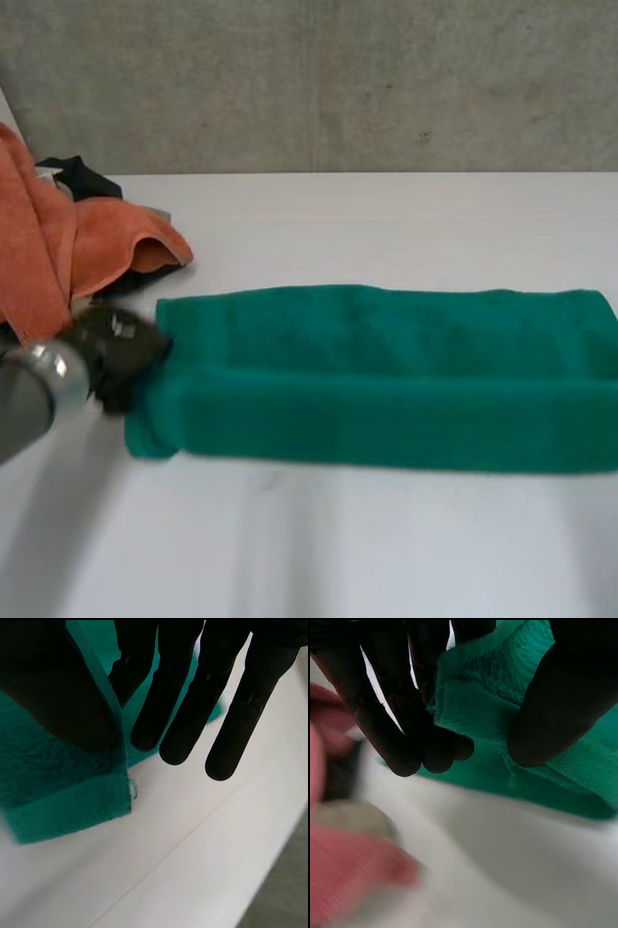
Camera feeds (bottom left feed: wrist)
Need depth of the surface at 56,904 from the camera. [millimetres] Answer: Depth: 196 mm.
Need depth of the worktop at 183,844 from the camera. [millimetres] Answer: Depth: 284 mm.
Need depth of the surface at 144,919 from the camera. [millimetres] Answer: Depth: 247 mm.
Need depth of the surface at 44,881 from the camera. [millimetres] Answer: Depth: 191 mm.
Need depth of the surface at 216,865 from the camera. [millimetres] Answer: Depth: 316 mm.
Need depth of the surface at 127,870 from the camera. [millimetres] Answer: Depth: 238 mm.
